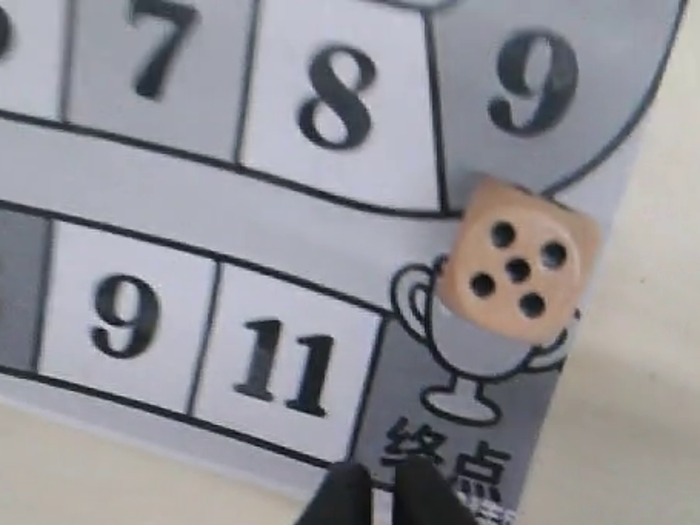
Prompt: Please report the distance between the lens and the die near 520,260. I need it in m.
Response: I'd estimate 0.166 m.

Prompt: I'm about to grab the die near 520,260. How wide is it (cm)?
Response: About 2.9 cm across.

